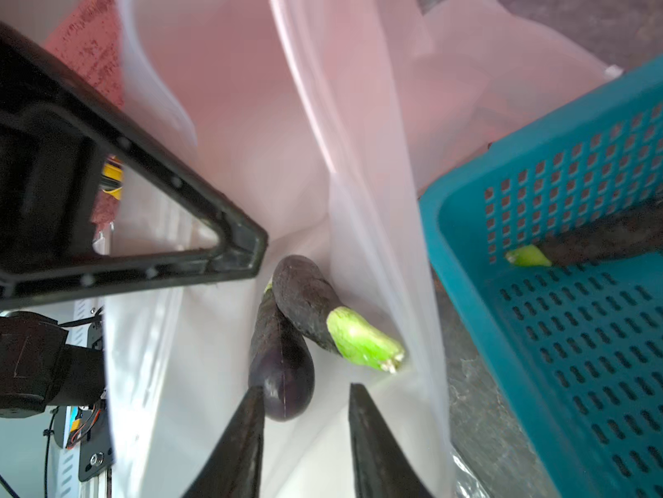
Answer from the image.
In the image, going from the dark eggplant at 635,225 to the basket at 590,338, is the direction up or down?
down
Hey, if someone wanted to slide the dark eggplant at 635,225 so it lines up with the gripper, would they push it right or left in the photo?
left
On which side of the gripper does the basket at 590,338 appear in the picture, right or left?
right
